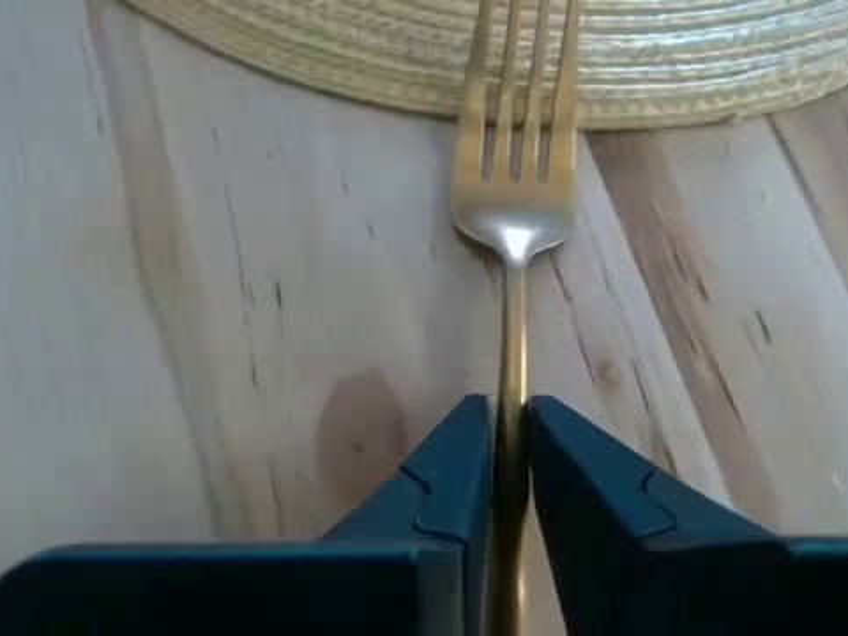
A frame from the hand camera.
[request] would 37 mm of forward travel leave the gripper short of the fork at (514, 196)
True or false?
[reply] false
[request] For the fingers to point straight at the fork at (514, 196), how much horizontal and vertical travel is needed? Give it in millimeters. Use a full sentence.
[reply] The lateral and vertical move bringing the gripper in line with the fork at (514, 196) is 0 mm left and 39 mm up.
